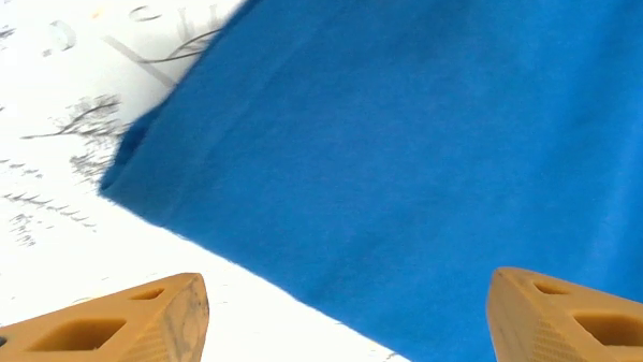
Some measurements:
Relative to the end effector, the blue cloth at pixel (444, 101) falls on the right.
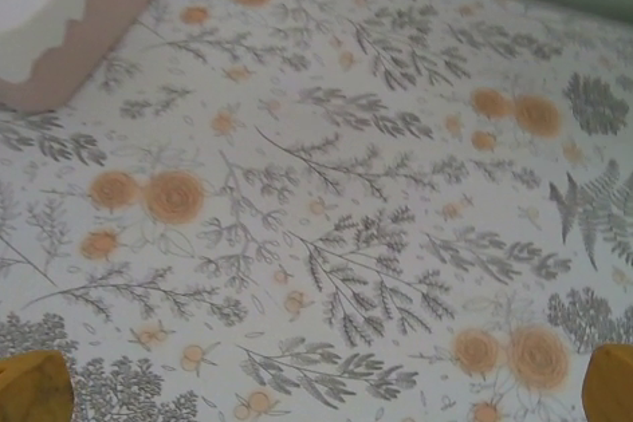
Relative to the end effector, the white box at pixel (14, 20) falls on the left.
